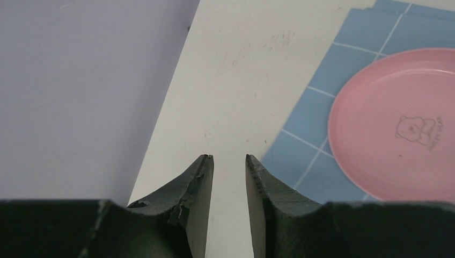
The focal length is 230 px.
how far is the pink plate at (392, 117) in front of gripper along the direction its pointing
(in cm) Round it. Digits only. 13
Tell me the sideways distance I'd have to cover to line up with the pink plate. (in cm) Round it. 22 to the right
